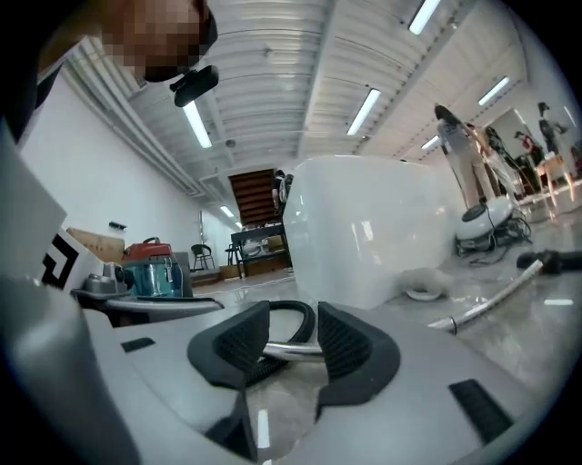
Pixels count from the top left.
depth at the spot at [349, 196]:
0.44 metres.
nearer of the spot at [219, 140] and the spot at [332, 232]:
The spot at [332, 232].
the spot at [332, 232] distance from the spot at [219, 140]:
3.03 metres.
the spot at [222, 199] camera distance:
4.50 metres.
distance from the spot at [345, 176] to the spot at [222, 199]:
4.97 metres.
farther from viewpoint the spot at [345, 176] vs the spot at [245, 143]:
The spot at [245, 143].
